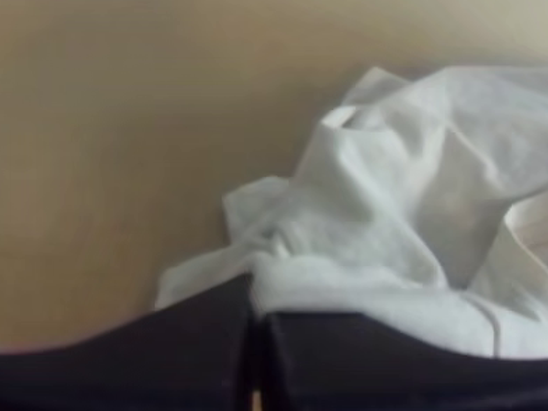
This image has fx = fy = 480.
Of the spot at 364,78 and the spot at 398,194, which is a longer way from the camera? The farther one is the spot at 364,78.
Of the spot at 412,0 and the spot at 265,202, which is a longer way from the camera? The farther one is the spot at 412,0.
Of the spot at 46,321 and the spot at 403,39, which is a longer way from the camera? The farther one is the spot at 403,39.
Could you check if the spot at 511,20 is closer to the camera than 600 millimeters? Yes
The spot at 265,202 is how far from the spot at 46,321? Around 127 millimeters, point to point.
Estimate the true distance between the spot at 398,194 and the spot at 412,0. About 199 millimeters apart.
